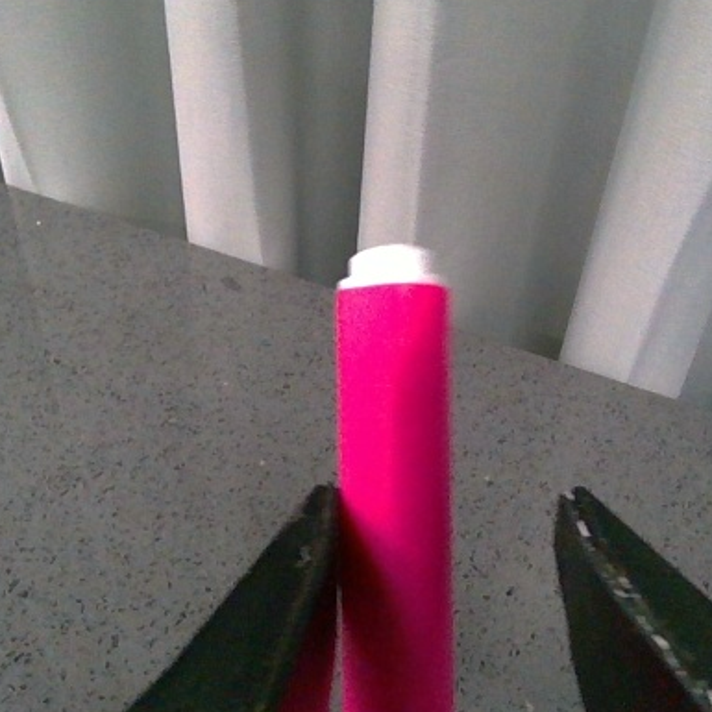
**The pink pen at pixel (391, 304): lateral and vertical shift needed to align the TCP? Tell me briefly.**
0.6 centimeters left and 2.9 centimeters up, roughly.

